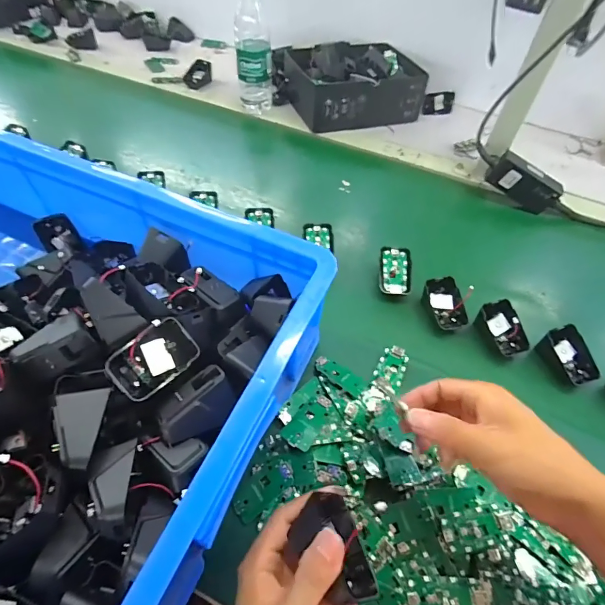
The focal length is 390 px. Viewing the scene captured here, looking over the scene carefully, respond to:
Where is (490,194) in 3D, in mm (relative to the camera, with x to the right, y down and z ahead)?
(332, -192, 684)

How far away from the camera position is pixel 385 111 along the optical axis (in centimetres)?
76.7

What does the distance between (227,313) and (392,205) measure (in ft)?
1.73

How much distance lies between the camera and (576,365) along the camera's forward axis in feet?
1.52

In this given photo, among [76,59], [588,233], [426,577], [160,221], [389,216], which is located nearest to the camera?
[426,577]

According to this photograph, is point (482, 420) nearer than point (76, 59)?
Yes

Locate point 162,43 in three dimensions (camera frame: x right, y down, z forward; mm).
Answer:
(-360, -665, 992)

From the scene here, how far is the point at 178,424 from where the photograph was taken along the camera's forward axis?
0.30 metres

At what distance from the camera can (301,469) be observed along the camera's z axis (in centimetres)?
37.6

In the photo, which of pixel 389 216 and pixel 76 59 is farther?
pixel 76 59

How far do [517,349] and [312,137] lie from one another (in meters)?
0.59

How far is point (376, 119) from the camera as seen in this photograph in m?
0.77

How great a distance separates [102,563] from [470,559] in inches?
12.04

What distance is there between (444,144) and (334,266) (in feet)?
1.89

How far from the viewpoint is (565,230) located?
27.08 inches

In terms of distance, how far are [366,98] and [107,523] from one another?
2.459 feet

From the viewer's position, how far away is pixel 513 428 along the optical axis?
0.27 meters

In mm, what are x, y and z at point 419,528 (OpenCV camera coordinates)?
(107, 206, 352)

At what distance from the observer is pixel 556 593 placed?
32.5 cm

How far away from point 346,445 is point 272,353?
0.15 m

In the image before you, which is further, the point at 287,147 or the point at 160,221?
the point at 287,147

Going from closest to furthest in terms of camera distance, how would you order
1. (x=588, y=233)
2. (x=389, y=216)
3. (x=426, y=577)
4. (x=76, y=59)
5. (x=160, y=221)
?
(x=426, y=577) → (x=160, y=221) → (x=588, y=233) → (x=389, y=216) → (x=76, y=59)

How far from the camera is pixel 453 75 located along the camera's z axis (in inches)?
33.28
